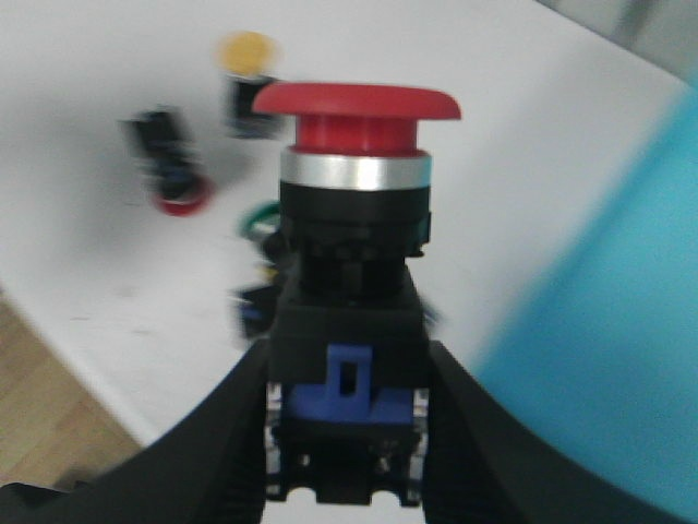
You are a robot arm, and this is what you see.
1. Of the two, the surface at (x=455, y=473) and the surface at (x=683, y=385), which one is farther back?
the surface at (x=683, y=385)
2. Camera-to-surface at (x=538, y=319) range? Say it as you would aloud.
thirty-five centimetres
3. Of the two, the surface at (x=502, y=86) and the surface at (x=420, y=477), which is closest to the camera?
the surface at (x=420, y=477)
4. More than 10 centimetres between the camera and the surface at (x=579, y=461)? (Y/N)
Y
